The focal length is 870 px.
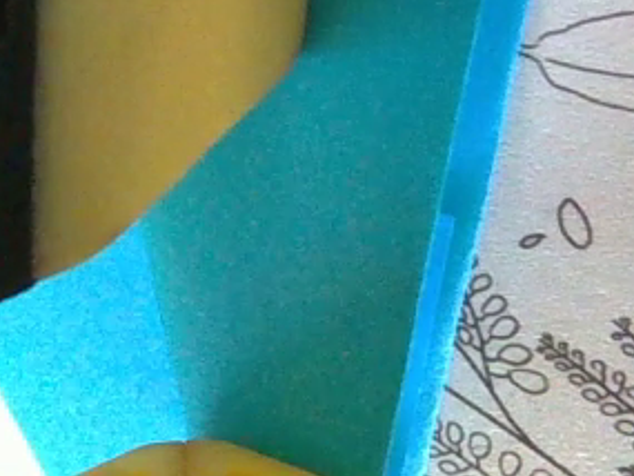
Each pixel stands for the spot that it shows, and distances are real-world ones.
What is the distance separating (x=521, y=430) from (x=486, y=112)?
3.1 cm

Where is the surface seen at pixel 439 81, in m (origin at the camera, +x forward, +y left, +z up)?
(0.079, -0.011, 0.014)

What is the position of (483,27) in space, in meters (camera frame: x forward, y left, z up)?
(0.077, -0.014, 0.018)

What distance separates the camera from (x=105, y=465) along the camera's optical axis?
8.3 centimetres

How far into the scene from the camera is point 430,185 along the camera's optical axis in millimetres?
82

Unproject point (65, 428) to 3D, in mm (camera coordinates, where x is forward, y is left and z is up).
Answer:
(111, 33, -25)

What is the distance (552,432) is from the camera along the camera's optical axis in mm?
88

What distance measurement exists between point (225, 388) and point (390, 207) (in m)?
0.027

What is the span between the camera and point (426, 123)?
0.080 m

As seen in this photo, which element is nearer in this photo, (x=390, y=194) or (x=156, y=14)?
(x=156, y=14)

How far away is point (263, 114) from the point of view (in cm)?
8.5

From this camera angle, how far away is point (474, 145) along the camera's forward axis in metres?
0.081

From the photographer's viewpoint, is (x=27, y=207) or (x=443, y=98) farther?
(x=443, y=98)

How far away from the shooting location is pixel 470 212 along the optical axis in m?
0.083

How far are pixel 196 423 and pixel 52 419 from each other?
2.6 centimetres

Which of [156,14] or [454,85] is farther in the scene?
[454,85]

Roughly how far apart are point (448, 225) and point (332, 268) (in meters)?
0.012

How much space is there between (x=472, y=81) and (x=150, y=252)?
0.132ft

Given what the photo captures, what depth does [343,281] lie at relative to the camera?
8.7 centimetres

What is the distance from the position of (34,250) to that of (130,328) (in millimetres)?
47

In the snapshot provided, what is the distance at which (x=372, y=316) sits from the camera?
0.087 meters
